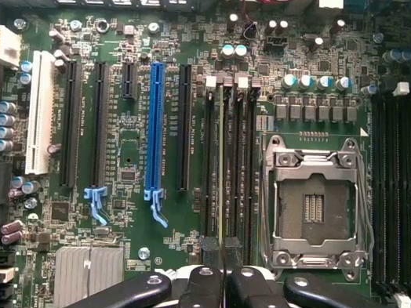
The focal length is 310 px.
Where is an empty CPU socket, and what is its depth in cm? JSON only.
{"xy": [311, 203], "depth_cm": 22.3}
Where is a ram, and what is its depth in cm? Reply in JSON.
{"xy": [222, 165], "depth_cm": 22.3}
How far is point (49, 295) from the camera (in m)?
0.217
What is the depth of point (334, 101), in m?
0.231
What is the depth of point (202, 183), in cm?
22.4
